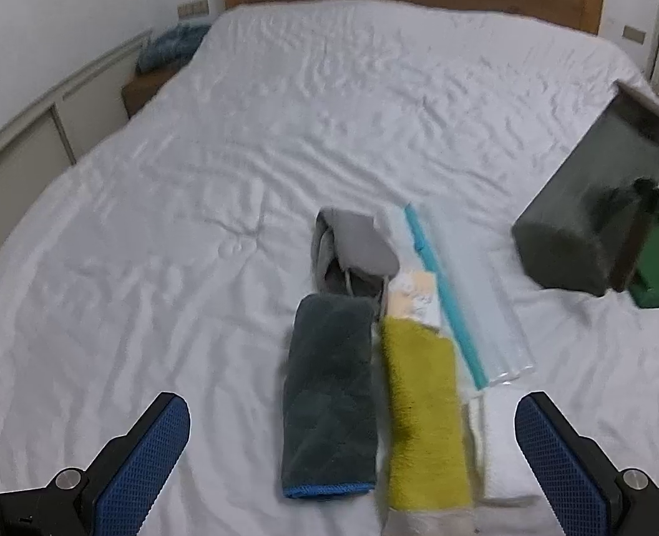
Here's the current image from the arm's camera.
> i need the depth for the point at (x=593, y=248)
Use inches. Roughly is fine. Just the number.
14
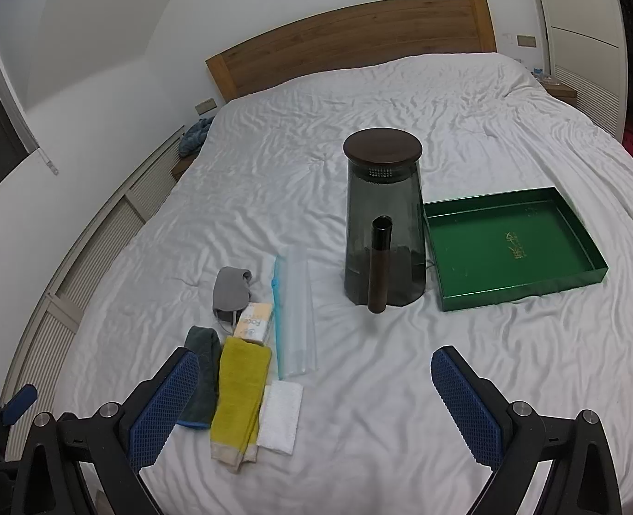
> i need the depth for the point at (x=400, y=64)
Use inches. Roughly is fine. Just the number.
49
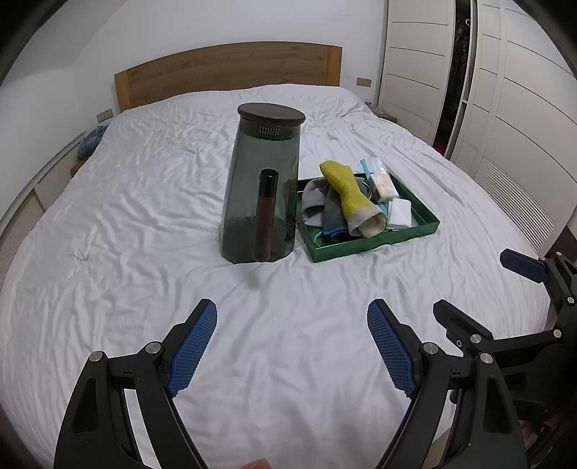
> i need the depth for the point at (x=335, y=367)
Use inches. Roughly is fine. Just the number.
9
